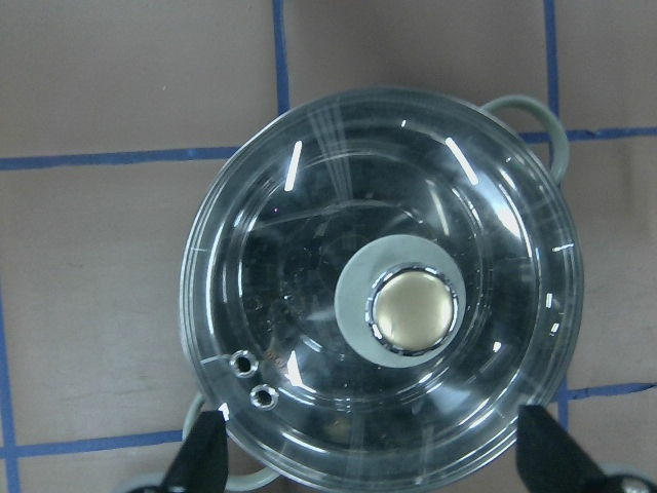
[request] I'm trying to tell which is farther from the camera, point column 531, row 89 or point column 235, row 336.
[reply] Point column 531, row 89
